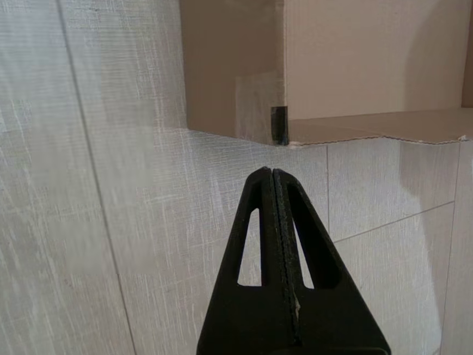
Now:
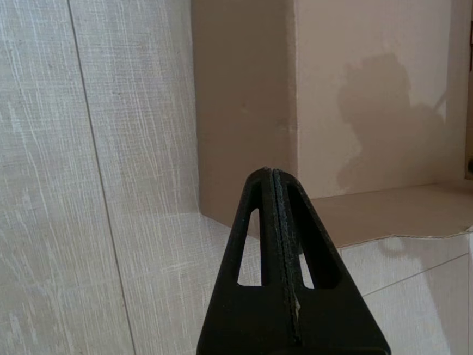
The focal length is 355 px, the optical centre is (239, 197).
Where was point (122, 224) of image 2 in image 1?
[103, 152]
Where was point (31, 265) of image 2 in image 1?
[9, 191]
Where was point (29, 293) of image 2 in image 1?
[9, 219]
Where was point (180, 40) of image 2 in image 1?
out of view
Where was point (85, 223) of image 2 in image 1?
[64, 149]
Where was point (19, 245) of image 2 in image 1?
out of view
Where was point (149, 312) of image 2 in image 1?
[132, 243]
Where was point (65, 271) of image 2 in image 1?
[44, 198]
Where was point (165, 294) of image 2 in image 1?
[148, 226]
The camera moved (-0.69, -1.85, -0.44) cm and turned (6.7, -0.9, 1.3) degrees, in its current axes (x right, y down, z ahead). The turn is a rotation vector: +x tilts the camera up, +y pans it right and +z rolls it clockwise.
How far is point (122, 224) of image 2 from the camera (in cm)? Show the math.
Match in image 1: (103, 152)
Lens distortion: small
Corrected for the turn = (103, 152) rotated by (-6.7, 0.9, -1.3) degrees = (110, 197)
Shift in y = 197 − 224 = -27 px
Pixels from centre = 197 − 197 = 0 px
Depth = (focal length × move down − pixels from centre × move ahead) / shift = (355 × (-1.85) − 0 × (-0.44)) / (-27) = (-656.75 − 0) / (-27) = -656.75 / (-27) = 24.3 cm
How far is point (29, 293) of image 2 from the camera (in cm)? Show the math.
Match in image 1: (9, 219)
Lens distortion: small
Corrected for the turn = (9, 219) rotated by (-6.7, 0.9, -1.3) degrees = (14, 266)
Shift in y = 266 − 293 = -27 px
Pixels from centre = 266 − 197 = 69 px
Depth = (focal length × move down − pixels from centre × move ahead) / shift = (355 × (-1.85) − 69 × (-0.44)) / (-27) = (-656.75 − (-30.36)) / (-27) = -626.39 / (-27) = 23.2 cm
